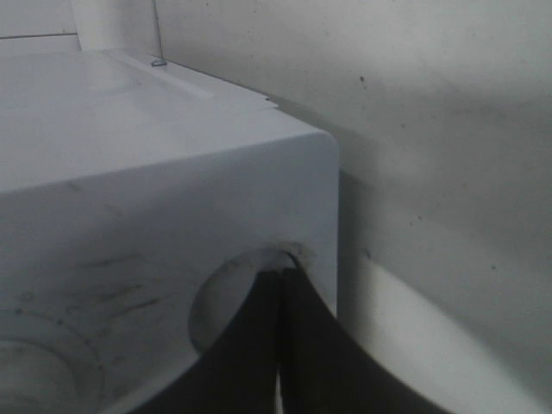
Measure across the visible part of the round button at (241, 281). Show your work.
Actual span ≈ 3.1 cm
Edge pixels: (189, 330), (279, 247)
Span in the image = √((279 − 189)² + (330 − 247)²) = 122 px
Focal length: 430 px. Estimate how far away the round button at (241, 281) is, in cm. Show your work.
Distance = focal length × actual span ÷ span in the image = 430 × 3.1 ÷ 122 = 10.9 cm
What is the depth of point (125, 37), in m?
0.427
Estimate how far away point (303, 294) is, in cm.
10.0
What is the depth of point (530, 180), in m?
0.089
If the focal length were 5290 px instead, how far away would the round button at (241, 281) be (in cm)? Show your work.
Distance = focal length × actual span ÷ span in the image = 5290 × 3.1 ÷ 122 = 134.4 cm
